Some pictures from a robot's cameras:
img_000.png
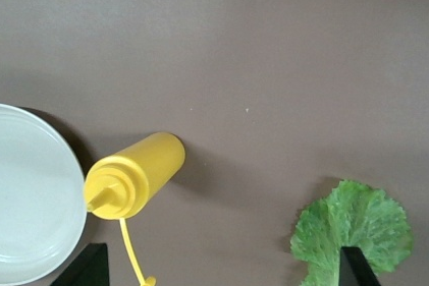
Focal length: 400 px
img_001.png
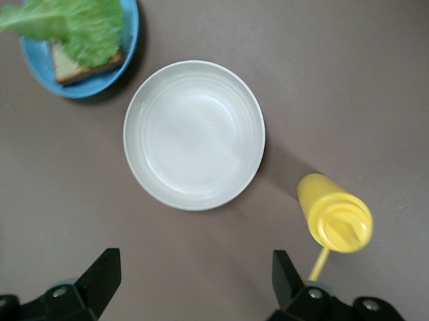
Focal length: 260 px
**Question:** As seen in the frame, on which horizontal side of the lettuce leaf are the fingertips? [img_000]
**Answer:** left

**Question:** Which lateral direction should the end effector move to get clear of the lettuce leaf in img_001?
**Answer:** right

